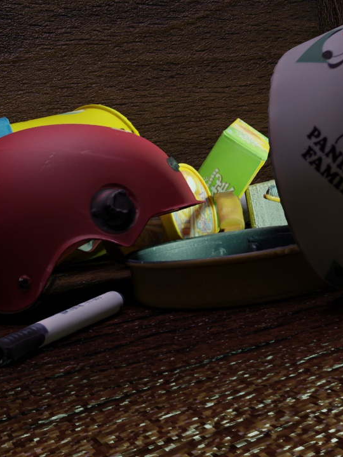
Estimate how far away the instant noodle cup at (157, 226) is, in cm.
72.9
